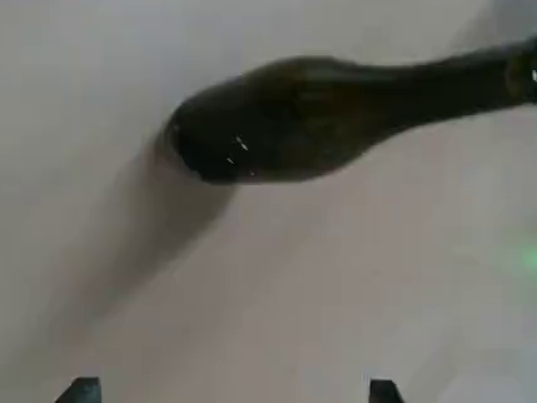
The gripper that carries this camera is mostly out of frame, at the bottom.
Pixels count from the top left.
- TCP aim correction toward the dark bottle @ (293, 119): right 2 cm, up 10 cm
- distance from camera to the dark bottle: 30 cm
